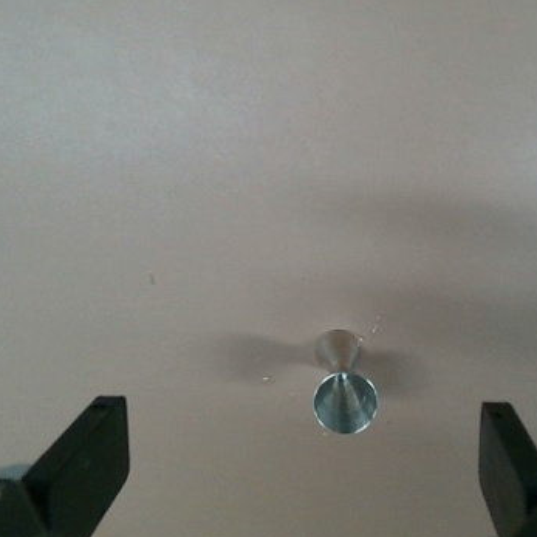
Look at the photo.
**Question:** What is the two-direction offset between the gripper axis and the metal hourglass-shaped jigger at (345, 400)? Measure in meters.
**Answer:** 0.013 m to the right, 0.113 m down

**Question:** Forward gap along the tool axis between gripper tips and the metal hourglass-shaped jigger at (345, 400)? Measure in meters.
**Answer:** Approx. 0.288 m

